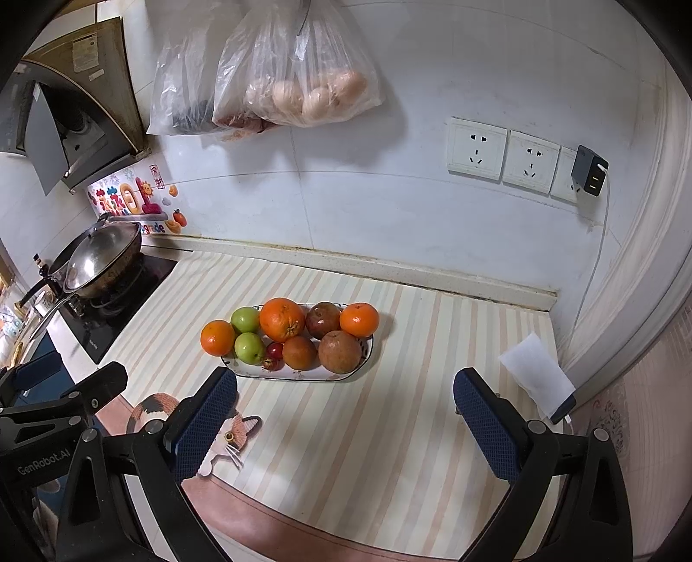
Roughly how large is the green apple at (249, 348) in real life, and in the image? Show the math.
Real span ≈ 5.3 cm
Edge pixels: (249, 332), (249, 364)
Span in the image = 364 - 332 = 32 px
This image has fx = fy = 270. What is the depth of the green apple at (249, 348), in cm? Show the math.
Distance = focal length × real span / span in the image = 270 × 5.3 / 32 = 44.7 cm
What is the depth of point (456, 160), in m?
0.35
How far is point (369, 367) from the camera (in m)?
0.43
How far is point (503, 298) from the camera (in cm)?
49.3
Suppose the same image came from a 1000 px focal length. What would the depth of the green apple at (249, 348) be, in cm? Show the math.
Distance = focal length × real span / span in the image = 1000 × 5.3 / 32 = 165.6 cm
